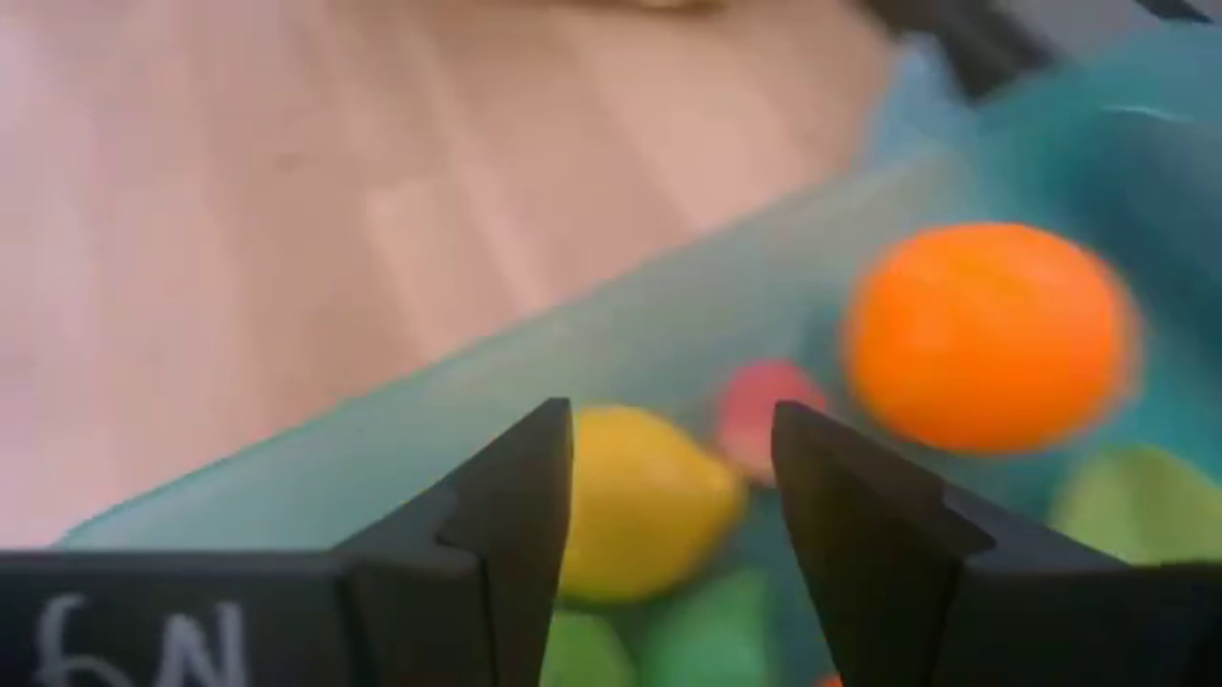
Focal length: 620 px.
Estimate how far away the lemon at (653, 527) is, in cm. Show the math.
Actual span ≈ 3.7 cm
Endpoints: (647, 596), (664, 421)
Span in the image = √((664 - 647)² + (596 - 421)²) = 176 px
Depth = focal length × actual span / span in the image = 620 × 3.7 / 176 = 13.0 cm
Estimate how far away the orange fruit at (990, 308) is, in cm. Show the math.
Actual span ≈ 4.9 cm
Endpoints: (990, 224), (990, 451)
Span in the image = 451 - 224 = 227 px
Depth = focal length × actual span / span in the image = 620 × 4.9 / 227 = 13.4 cm
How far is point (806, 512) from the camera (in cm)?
9.2
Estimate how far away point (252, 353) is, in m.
0.195
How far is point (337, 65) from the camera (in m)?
0.244
